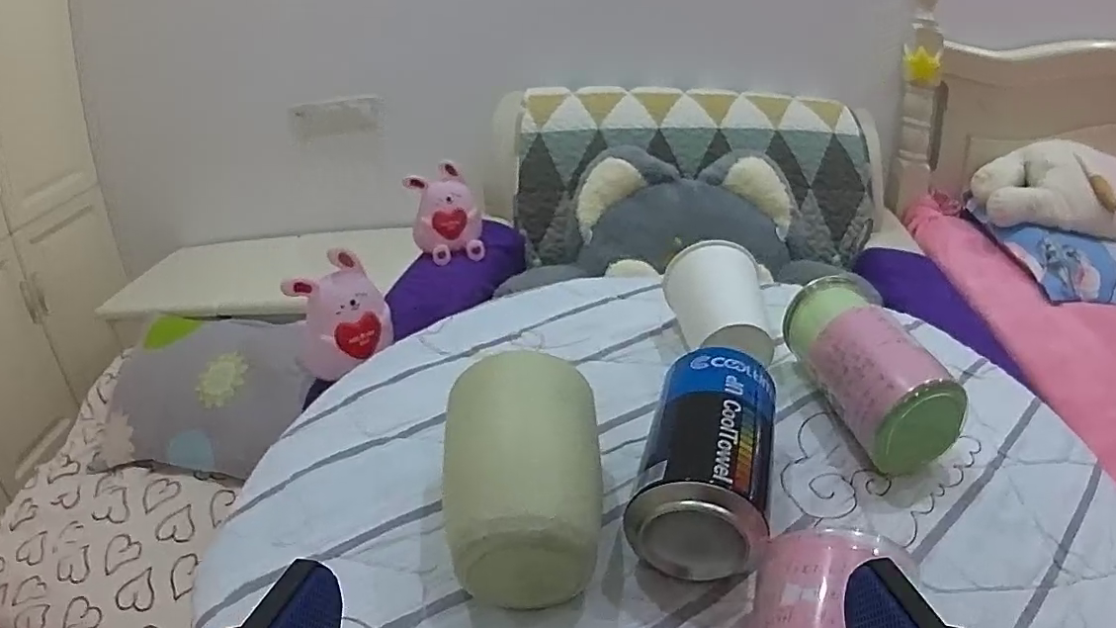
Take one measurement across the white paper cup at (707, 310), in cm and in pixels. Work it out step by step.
Actual size ≈ 6.2 cm
Endpoints: (675, 320), (763, 295)
Apparent size = √((763 - 675)² + (320 - 295)²) = 91 px
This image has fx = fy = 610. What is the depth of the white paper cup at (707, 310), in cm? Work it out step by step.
Distance from the camera = focal length × actual size / apparent size = 610 × 6.2 / 91 = 41.6 cm
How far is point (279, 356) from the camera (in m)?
0.970
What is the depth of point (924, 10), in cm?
89.7
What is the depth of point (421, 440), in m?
0.352
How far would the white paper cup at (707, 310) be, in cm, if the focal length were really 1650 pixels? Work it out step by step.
Distance from the camera = focal length × actual size / apparent size = 1650 × 6.2 / 91 = 112.4 cm
